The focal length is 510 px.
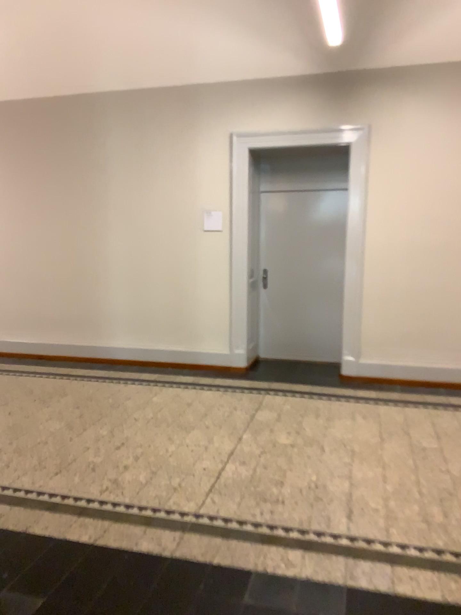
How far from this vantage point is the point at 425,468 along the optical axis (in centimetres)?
329

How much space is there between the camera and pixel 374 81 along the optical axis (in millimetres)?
4902

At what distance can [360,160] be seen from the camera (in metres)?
4.89

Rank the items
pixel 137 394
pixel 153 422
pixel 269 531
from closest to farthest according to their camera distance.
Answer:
pixel 269 531 < pixel 153 422 < pixel 137 394

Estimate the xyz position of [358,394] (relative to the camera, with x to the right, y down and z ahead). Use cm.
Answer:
(122, 88, 481)

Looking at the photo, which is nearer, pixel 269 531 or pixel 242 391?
pixel 269 531

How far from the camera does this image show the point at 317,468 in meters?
3.30

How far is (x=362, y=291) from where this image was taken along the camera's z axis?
498 cm

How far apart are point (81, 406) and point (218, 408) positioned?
3.94 feet

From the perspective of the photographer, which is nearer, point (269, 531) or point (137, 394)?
point (269, 531)

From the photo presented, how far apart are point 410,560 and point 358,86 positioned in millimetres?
4233

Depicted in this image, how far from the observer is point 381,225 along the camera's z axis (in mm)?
4918

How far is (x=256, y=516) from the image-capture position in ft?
9.00

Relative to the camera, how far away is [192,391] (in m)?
4.92

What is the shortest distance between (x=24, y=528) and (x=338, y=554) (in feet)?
5.24

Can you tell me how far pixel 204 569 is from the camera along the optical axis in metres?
2.31

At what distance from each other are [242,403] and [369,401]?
1159 mm

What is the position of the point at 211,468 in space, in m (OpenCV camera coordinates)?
(-0.12, 1.09, 3.29)

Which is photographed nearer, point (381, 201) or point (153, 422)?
point (153, 422)

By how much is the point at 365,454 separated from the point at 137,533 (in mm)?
1694

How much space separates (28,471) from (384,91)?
4.44 meters

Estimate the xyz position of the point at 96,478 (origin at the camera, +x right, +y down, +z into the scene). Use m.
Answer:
(-0.83, 1.10, 3.15)

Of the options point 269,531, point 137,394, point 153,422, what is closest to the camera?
point 269,531
